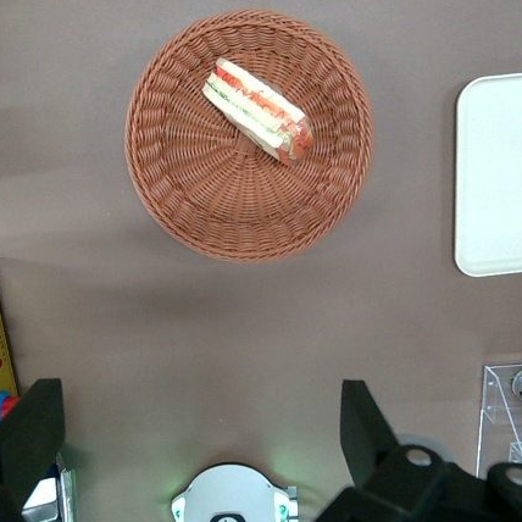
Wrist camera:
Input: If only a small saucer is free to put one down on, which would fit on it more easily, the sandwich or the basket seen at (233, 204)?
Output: The sandwich.
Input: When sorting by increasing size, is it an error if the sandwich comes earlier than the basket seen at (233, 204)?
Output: No.
